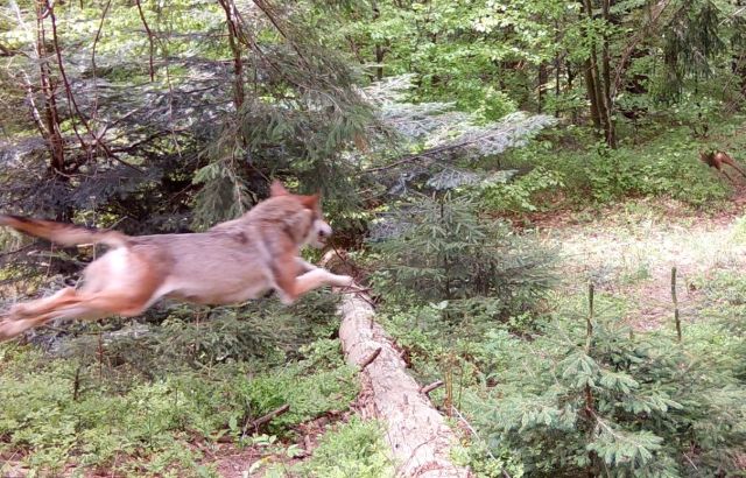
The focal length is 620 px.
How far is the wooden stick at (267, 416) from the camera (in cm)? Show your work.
Edge pixels: (251, 426), (290, 405)
True size ≈ 38.7 cm
Apparent size = √((290 - 251)² + (426 - 405)²) = 44 px
Depth = focal length × true size / apparent size = 620 × 38.7 / 44 = 545.3 cm
